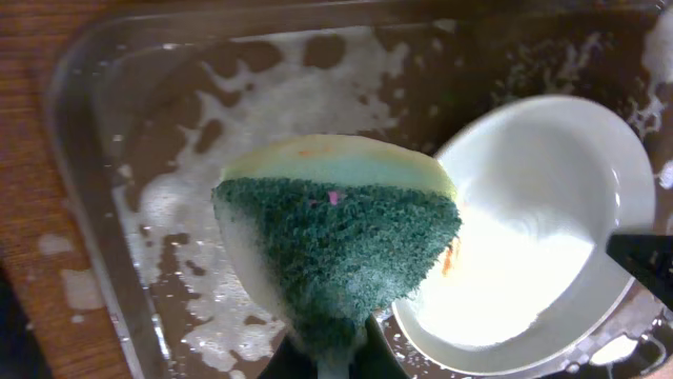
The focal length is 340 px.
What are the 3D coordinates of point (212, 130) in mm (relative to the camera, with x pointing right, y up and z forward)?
(-64, 31, 175)

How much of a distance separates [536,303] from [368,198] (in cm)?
25.0

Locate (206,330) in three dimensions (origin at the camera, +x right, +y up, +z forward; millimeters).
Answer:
(-79, -85, 206)

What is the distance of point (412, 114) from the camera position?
7.65 inches

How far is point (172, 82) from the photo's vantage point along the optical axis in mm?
166

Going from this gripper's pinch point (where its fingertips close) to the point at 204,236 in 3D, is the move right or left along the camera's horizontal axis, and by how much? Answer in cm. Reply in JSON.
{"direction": "left", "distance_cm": 7.3}

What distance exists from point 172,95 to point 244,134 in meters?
0.04

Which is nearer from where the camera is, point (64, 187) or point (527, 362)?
point (64, 187)

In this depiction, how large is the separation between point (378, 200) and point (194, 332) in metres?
0.18

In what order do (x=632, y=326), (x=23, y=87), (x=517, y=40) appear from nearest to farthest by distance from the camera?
(x=23, y=87)
(x=517, y=40)
(x=632, y=326)

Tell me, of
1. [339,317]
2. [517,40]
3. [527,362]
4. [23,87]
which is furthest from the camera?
[527,362]

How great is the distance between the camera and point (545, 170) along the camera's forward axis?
0.22 metres

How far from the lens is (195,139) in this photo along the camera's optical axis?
0.17 m

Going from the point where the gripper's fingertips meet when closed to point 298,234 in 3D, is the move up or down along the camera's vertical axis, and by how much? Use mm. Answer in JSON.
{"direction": "up", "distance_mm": 24}

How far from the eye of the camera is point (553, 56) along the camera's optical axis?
20.2 centimetres

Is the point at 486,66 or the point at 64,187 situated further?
the point at 486,66

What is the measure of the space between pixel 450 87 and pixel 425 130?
2.7cm

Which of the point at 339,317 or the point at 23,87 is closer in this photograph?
the point at 339,317

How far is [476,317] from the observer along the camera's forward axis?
0.25m

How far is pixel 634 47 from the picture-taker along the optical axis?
0.695ft

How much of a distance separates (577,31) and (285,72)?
17.5cm

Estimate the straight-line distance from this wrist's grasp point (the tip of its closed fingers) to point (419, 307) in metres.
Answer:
0.16

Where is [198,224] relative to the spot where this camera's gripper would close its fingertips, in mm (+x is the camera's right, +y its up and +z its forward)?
(-75, 15, 92)

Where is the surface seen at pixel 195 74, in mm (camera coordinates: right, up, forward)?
(-70, 57, 167)

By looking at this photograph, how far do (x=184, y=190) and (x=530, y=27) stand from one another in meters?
0.21

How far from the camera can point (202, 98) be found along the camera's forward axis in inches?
6.70

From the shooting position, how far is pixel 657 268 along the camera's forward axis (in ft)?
0.71
